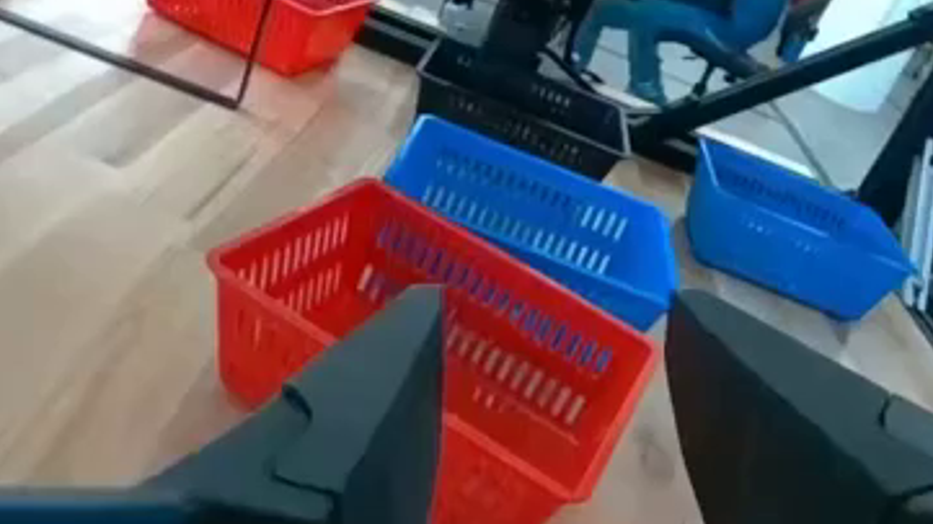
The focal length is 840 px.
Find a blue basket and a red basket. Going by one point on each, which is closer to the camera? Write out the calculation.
Blue basket: pixel (794, 238), depth ~ 59.1 cm
Red basket: pixel (549, 360), depth ~ 36.5 cm
Depths: 36.5 < 59.1
Answer: red basket
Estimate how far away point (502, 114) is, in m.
0.623
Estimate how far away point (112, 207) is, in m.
0.397
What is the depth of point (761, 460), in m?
0.078
